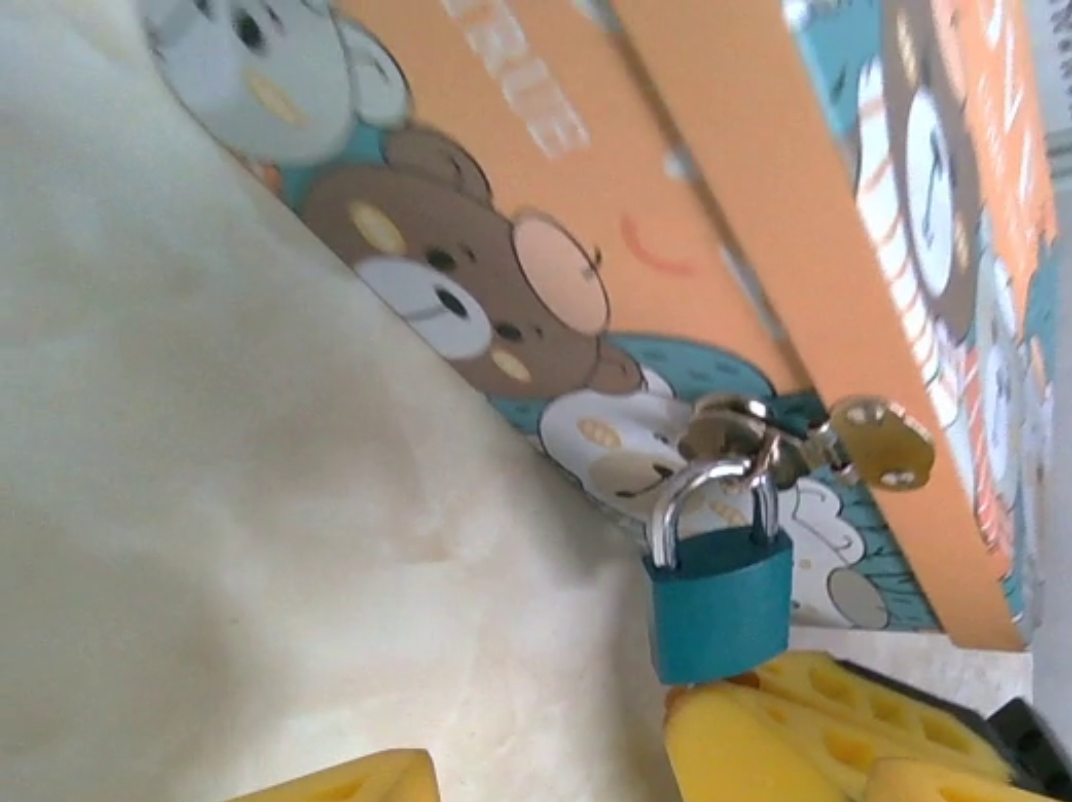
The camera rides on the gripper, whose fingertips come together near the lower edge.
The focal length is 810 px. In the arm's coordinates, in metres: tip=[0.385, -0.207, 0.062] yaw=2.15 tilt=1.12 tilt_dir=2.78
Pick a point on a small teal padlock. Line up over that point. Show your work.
Small teal padlock: at (721, 617)
Going straight down, the gripper lands at: (381, 751)
Error right in the picture ~ 0.036 m
Error up in the picture ~ 0.019 m
Picture right, in the arm's axes = (cos(yaw), sin(yaw)) = (cos(2.15), sin(2.15)) = (-0.547, 0.837)
Picture up, in the arm's axes = (-sin(yaw), cos(yaw)) = (-0.837, -0.547)
Move = error right * picture right + error up * picture up = 0.036 * (-0.547, 0.837) + 0.019 * (-0.837, -0.547) = (-0.036, 0.020) m
New position = tip + move = (0.385, -0.207) + (-0.036, 0.020) = (0.349, -0.187) m
Length of the move = sqrt((-0.036)**2 + 0.020**2) = 0.041 m
Lined up before the move (within 0.02 m)? 0.041 >= 0.02, so no
